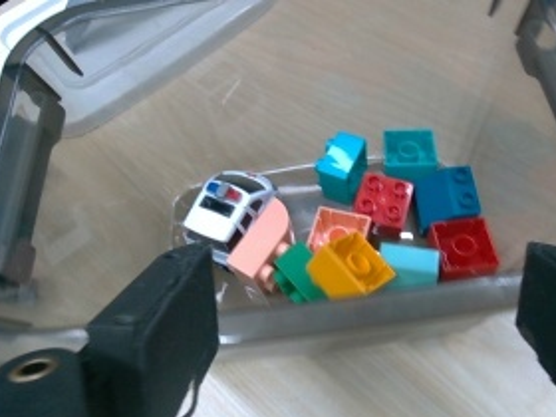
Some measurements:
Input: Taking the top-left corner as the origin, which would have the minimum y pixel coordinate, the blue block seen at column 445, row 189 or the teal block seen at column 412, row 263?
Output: The blue block
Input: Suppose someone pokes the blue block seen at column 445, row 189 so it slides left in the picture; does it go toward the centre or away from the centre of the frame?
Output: Toward the centre
